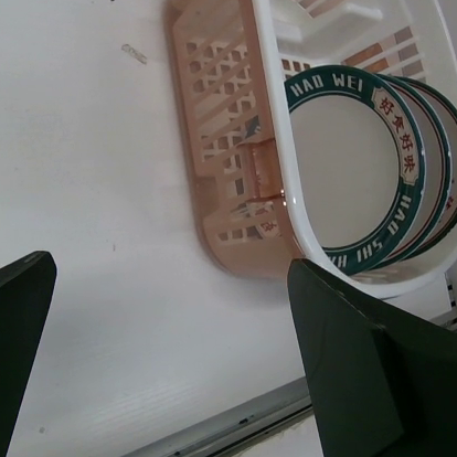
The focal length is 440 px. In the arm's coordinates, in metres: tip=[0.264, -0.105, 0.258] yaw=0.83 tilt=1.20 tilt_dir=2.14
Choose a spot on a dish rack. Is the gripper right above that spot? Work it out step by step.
Dish rack: at (256, 14)
Going straight down, the gripper lands at: (7, 294)
Error right in the image: about 0.121 m
Error up in the image: about 0.207 m
Image right, in the arm's axes = (cos(yaw), sin(yaw)) = (cos(0.83), sin(0.83)) = (0.675, 0.738)
Image up, in the arm's axes = (-sin(yaw), cos(yaw)) = (-0.738, 0.675)
Move = error right * image right + error up * image up = 0.121 * (0.675, 0.738) + 0.207 * (-0.738, 0.675) = (-0.071, 0.229) m
New position = tip + move = (0.264, -0.105) + (-0.071, 0.229) = (0.193, 0.124) m
Distance to move = sqrt((-0.071)^2 + 0.229^2) = 0.240 m
Lined up (within 0.02 m)? 0.240 >= 0.02, so no
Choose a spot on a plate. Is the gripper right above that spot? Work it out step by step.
Plate: at (359, 149)
Going straight down, the gripper lands at: (7, 294)
Error right in the image: about 0.251 m
Error up in the image: about 0.132 m
Image right, in the arm's axes = (cos(yaw), sin(yaw)) = (cos(0.83), sin(0.83)) = (0.675, 0.738)
Image up, in the arm's axes = (-sin(yaw), cos(yaw)) = (-0.738, 0.675)
Move = error right * image right + error up * image up = 0.251 * (0.675, 0.738) + 0.132 * (-0.738, 0.675) = (0.072, 0.274) m
New position = tip + move = (0.264, -0.105) + (0.072, 0.274) = (0.336, 0.169) m
Distance to move = sqrt(0.072^2 + 0.274^2) = 0.283 m
Lined up (within 0.02 m)? 0.283 >= 0.02, so no
